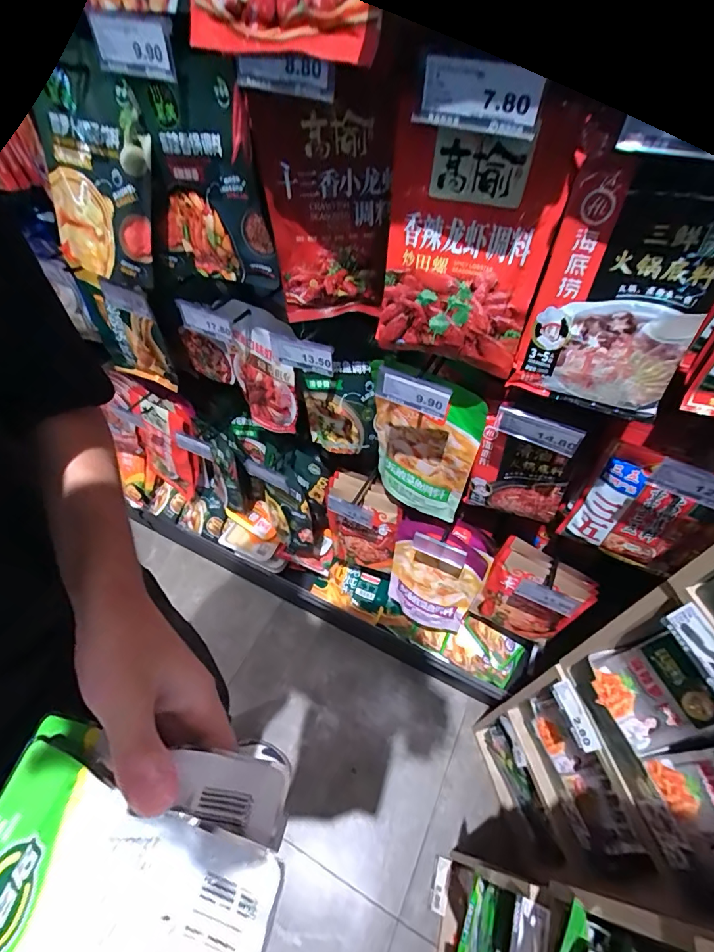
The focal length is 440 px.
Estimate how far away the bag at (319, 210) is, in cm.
53.1
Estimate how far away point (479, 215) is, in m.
0.440
